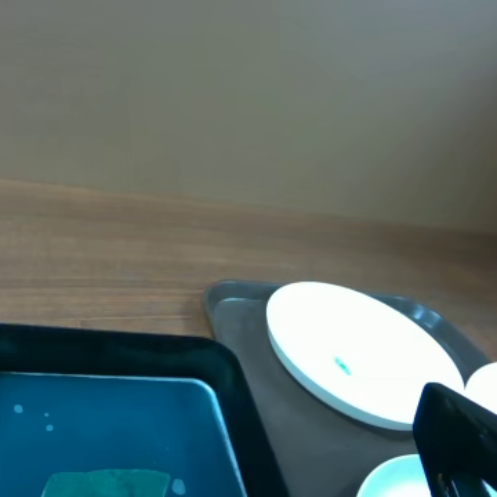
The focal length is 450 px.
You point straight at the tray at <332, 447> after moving 0.102m to the right and 0.201m down.
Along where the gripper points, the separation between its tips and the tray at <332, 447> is 0.158m.
